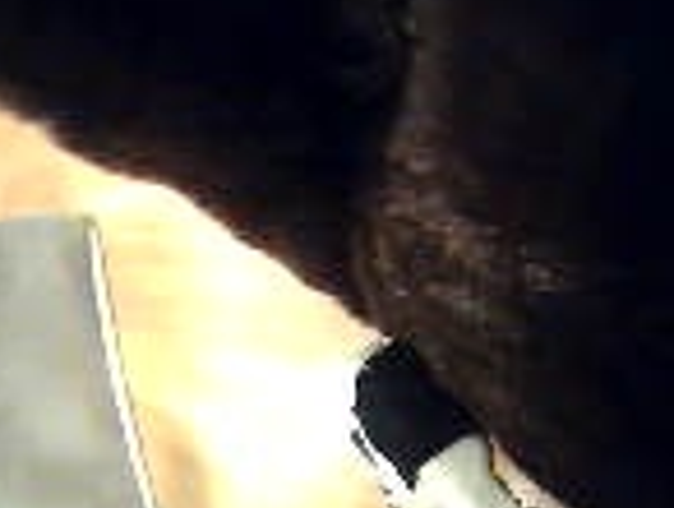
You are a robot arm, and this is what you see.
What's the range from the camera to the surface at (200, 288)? 13.3 centimetres
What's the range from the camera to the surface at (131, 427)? 16.2 centimetres
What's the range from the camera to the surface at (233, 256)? 12.4 centimetres
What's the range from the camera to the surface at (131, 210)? 14.8 centimetres
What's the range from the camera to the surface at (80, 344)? 14.3 centimetres
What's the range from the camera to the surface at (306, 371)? 11.4 centimetres
